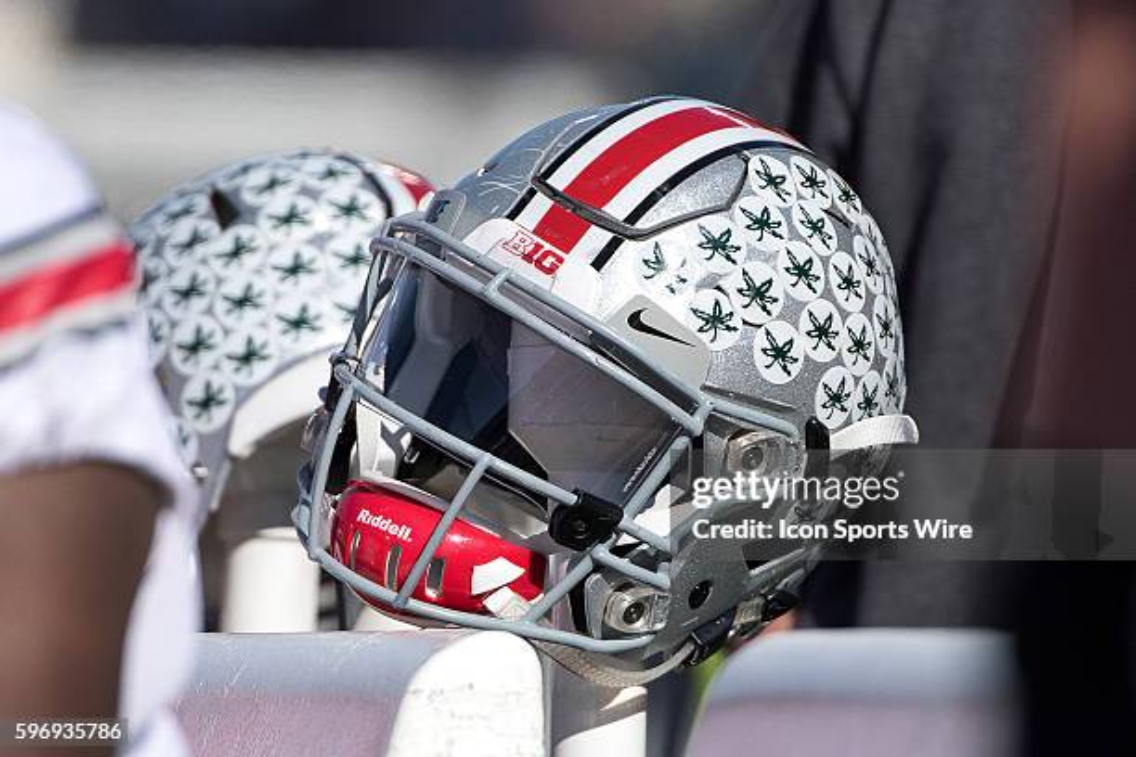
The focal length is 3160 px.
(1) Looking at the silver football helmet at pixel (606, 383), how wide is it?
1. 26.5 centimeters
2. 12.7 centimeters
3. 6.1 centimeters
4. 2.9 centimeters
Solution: 1. 26.5 centimeters
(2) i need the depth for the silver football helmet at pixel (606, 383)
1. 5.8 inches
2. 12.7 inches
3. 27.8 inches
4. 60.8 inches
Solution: 4. 60.8 inches
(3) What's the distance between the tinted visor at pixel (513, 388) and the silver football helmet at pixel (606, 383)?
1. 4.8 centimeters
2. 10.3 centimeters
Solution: 1. 4.8 centimeters
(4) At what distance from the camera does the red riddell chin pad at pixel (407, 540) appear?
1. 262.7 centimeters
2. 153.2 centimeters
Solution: 2. 153.2 centimeters
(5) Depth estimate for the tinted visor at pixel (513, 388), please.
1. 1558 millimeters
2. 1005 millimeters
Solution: 1. 1558 millimeters
